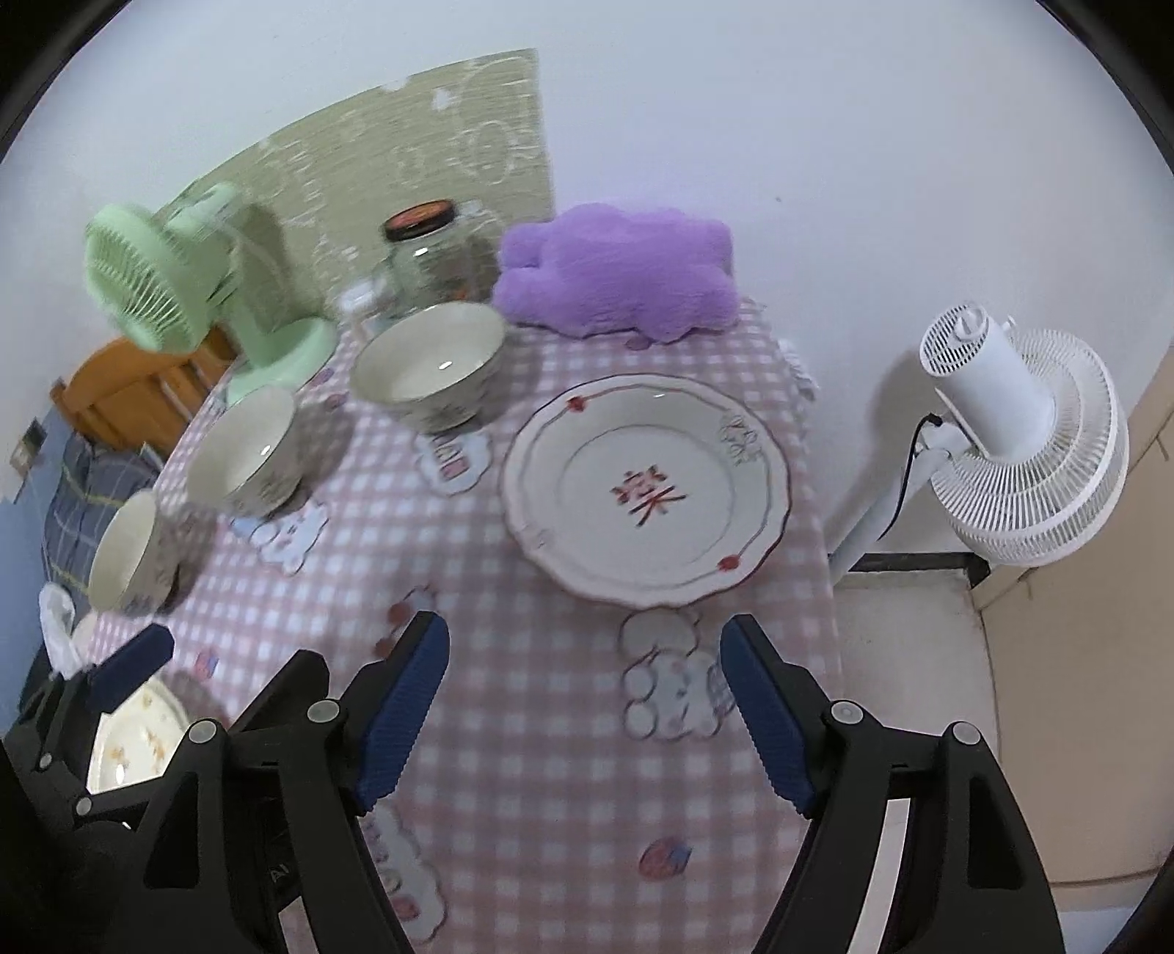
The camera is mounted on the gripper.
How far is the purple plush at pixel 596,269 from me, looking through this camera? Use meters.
0.355m.
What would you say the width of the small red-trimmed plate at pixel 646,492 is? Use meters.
0.174m.
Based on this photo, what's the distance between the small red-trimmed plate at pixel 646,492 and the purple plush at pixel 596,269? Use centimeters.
20.6cm.
